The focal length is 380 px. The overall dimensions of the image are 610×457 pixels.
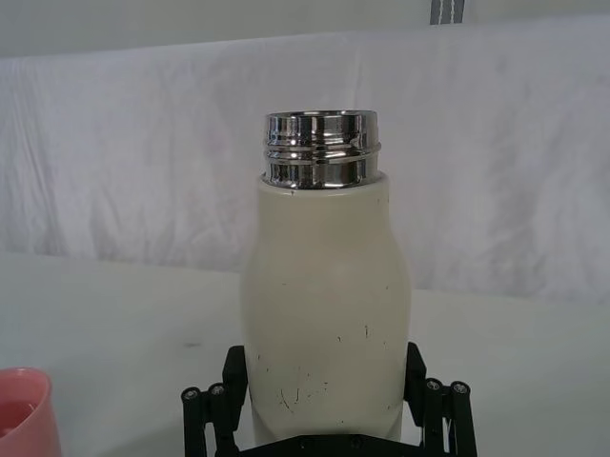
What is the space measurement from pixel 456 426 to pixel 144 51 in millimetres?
596

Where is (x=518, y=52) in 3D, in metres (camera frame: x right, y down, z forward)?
(0.229, -0.200, 0.409)

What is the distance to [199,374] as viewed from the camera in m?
0.35

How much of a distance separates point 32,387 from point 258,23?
0.64 meters

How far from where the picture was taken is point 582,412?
0.30 metres

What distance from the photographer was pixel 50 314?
46.5 cm

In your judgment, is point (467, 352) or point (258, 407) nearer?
point (258, 407)

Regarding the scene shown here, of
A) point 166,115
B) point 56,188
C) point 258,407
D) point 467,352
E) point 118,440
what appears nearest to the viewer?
point 258,407

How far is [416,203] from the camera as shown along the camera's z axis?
0.49 meters

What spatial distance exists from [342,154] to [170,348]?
1.139 feet

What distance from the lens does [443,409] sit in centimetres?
14.2

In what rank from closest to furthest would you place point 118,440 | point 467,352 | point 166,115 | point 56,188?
point 118,440
point 467,352
point 166,115
point 56,188

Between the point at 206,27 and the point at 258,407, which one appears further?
the point at 206,27

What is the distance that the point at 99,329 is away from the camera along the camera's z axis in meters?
0.43

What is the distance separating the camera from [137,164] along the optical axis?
0.59 m

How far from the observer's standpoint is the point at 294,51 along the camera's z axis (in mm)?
474

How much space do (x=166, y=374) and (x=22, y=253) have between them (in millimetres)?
530

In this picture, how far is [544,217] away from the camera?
457 millimetres

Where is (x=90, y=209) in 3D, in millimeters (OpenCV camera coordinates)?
(-385, -43, 649)

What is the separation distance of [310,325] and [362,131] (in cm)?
6.4

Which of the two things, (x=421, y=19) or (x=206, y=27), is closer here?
(x=421, y=19)

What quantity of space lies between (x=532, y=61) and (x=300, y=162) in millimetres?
419

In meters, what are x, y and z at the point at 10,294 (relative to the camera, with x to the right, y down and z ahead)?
(-0.425, 0.086, 0.527)
